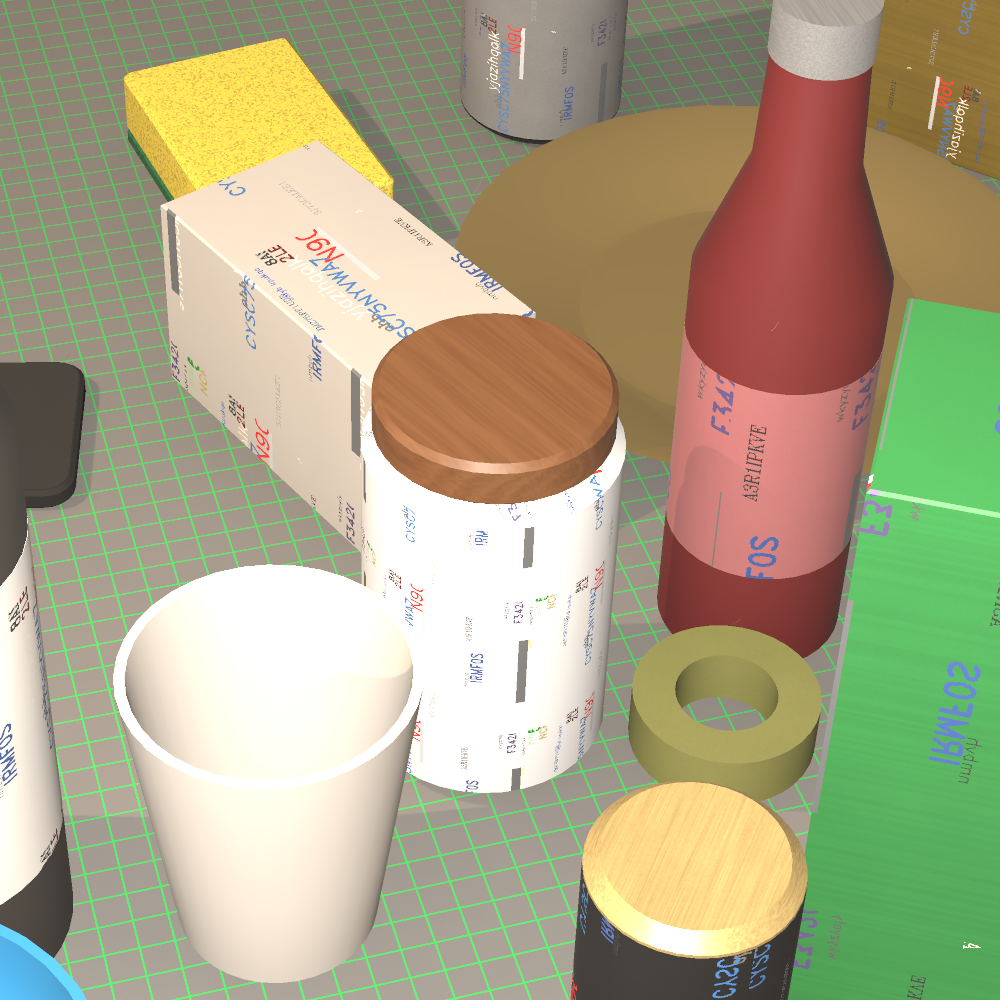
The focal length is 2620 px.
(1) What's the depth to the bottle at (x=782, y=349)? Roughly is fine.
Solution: roughly 756 mm
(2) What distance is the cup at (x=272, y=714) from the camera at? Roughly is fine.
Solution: roughly 760 mm
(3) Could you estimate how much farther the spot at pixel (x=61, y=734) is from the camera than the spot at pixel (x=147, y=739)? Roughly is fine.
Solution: roughly 131 mm
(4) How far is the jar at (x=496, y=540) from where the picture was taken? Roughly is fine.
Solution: roughly 723 mm
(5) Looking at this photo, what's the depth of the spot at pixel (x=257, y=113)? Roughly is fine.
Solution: roughly 1013 mm
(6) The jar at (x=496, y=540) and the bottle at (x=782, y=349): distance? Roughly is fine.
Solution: roughly 104 mm
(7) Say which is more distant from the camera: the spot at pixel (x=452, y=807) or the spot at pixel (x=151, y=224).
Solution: the spot at pixel (x=151, y=224)
